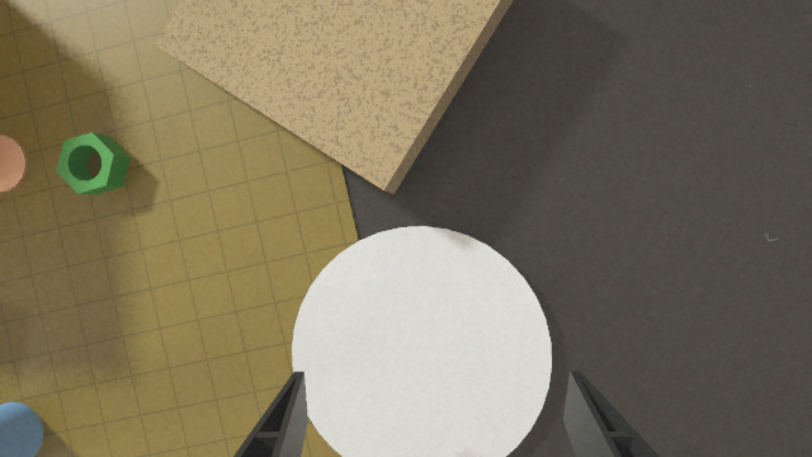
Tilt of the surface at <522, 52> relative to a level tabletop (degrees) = 0
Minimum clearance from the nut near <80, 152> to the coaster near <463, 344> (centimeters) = 8
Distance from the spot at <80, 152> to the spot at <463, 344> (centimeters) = 15
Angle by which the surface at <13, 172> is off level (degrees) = 0
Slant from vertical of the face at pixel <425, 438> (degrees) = 90
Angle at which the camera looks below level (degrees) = 84
